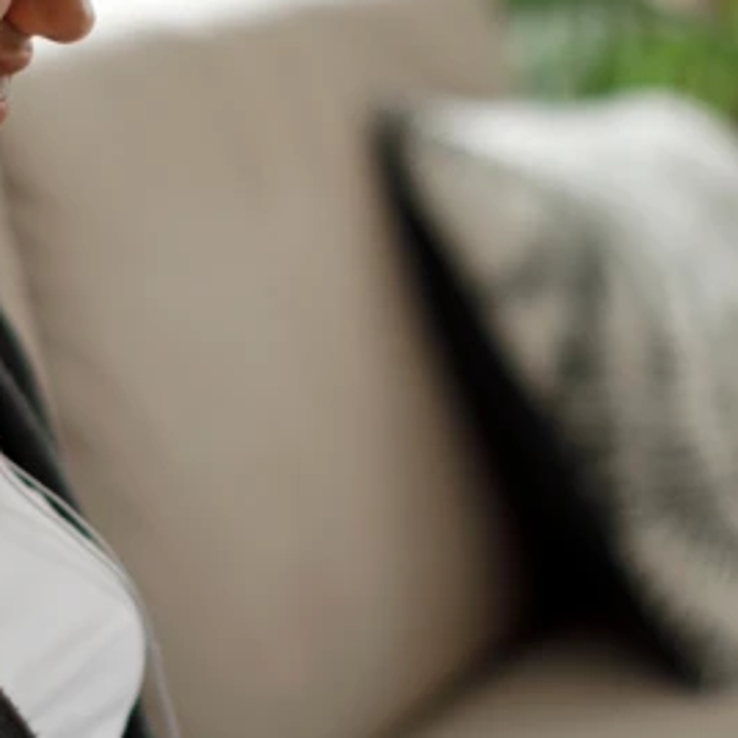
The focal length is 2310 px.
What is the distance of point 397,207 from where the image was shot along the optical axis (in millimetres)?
1758

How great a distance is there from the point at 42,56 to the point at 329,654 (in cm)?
44

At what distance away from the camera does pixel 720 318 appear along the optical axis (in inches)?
69.8

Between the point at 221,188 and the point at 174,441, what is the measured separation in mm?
215

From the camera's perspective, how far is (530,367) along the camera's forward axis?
168cm

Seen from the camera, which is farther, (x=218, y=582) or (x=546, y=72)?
(x=546, y=72)

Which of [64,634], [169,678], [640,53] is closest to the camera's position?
[64,634]

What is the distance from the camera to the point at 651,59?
100 inches

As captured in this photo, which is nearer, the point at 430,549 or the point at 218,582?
the point at 218,582

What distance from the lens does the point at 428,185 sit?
67.7 inches

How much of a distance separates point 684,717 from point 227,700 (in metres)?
0.37

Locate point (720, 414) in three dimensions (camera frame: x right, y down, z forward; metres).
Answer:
(0.26, 0.03, 1.74)

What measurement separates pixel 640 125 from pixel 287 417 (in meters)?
0.55

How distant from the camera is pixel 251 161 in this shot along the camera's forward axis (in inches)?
63.5

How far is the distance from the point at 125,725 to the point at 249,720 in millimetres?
354

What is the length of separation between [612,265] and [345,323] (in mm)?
217

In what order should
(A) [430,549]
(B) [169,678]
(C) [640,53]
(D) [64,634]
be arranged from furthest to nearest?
1. (C) [640,53]
2. (A) [430,549]
3. (B) [169,678]
4. (D) [64,634]

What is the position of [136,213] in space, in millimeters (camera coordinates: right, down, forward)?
(-149, -100, 1482)

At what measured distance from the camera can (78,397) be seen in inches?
55.2

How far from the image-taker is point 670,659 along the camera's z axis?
1.72 meters

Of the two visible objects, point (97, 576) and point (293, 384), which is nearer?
point (97, 576)

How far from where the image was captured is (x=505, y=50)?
2.15 metres

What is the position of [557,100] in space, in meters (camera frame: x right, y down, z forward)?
(0.21, -0.30, 2.58)
